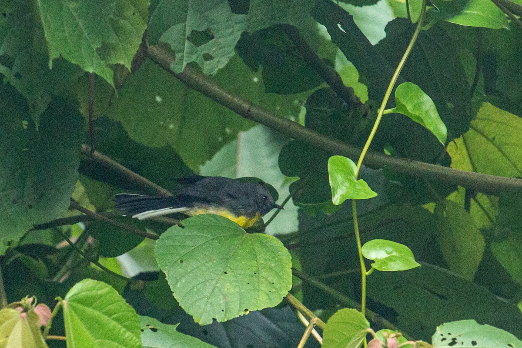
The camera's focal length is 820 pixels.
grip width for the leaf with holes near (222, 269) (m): 0.084
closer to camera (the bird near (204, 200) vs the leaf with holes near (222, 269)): leaf with holes
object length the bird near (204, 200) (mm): 139
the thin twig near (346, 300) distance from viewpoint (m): 0.560
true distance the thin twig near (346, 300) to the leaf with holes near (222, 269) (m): 0.112
